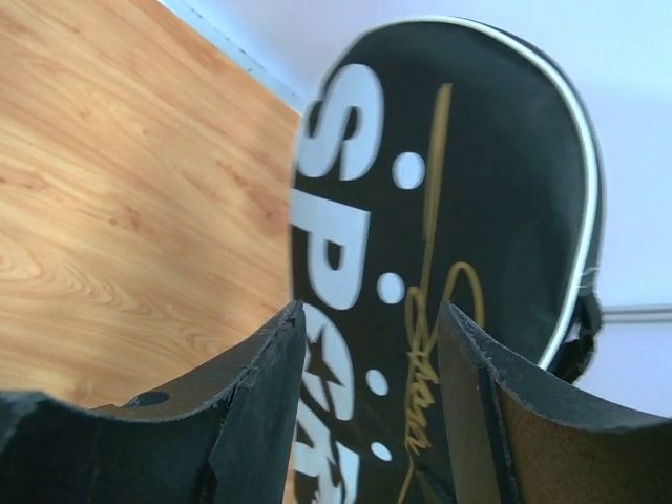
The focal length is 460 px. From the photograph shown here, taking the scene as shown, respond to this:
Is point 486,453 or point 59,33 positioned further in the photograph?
point 59,33

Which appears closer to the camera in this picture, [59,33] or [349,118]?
[349,118]

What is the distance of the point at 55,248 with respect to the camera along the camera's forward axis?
44.6cm

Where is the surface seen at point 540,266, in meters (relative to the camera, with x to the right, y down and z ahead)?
(0.095, 0.007, 0.202)

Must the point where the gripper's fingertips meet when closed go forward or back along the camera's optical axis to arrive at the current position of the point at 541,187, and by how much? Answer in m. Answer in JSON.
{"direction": "forward", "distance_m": 0.051}

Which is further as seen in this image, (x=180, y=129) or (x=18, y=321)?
(x=180, y=129)

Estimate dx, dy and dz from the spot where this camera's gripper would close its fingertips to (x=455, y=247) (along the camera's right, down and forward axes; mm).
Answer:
(51, -21, 87)

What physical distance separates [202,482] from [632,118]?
0.59 meters

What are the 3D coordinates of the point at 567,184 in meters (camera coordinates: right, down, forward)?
(0.103, -0.030, 0.192)

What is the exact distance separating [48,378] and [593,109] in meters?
0.63

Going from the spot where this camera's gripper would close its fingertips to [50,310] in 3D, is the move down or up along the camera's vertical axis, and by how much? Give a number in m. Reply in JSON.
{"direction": "down", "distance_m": 0.035}

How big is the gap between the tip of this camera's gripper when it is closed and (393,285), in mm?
129

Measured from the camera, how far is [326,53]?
22.03 inches

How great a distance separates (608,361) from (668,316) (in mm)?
146

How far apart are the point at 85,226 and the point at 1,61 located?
0.537 feet

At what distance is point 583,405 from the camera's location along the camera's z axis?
0.07 meters

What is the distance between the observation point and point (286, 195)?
60.7 cm

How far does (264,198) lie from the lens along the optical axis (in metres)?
0.59

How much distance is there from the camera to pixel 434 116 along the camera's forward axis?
23.8 centimetres

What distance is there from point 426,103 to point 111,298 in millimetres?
375

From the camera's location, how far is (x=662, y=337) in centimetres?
82.9

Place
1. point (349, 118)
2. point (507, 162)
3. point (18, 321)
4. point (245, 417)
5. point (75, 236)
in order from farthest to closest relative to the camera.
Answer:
1. point (75, 236)
2. point (18, 321)
3. point (349, 118)
4. point (507, 162)
5. point (245, 417)

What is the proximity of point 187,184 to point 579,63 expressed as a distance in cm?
44.6

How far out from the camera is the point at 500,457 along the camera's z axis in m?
0.07

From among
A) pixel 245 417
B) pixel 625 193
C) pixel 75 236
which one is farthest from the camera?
pixel 625 193

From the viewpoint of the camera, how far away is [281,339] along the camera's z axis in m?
0.11

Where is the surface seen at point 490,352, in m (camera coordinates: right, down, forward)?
(0.035, 0.022, 0.098)
